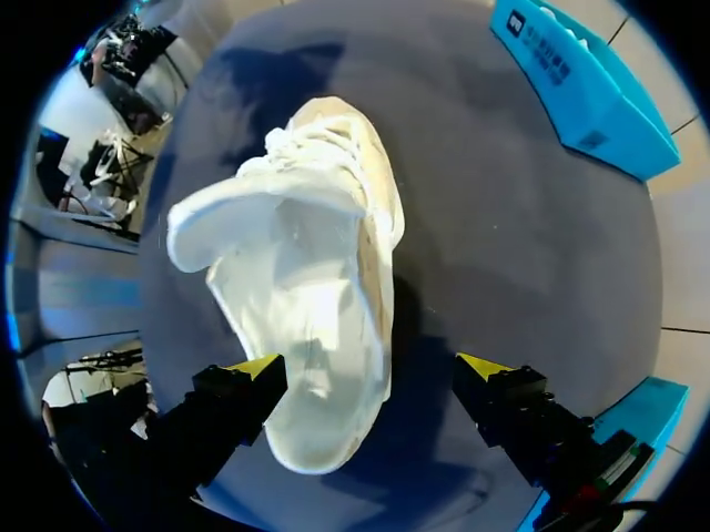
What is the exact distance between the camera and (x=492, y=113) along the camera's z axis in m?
0.21

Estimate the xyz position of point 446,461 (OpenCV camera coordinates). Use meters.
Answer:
(0.086, 0.215, 0.190)

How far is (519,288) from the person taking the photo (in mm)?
200

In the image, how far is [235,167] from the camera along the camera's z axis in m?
0.23

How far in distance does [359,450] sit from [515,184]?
33.4 centimetres

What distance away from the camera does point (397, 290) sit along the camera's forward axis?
0.679 ft

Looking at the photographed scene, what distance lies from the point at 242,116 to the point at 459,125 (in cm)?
28.3

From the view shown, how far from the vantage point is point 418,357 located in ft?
0.66

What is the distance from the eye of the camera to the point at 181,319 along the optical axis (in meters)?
0.22

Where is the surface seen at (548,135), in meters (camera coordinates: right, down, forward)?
(0.243, -0.187, 0.207)

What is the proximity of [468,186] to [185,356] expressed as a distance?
38.7cm

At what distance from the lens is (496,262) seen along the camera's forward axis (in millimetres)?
203

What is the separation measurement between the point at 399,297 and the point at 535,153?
0.24 m

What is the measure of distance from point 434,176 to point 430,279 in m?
0.10

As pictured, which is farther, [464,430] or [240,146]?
[240,146]

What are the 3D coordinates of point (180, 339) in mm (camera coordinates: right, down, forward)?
(-244, 86, 217)

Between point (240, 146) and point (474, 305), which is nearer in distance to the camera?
point (474, 305)

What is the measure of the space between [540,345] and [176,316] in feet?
1.42

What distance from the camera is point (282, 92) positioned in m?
0.23

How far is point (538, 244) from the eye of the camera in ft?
0.66
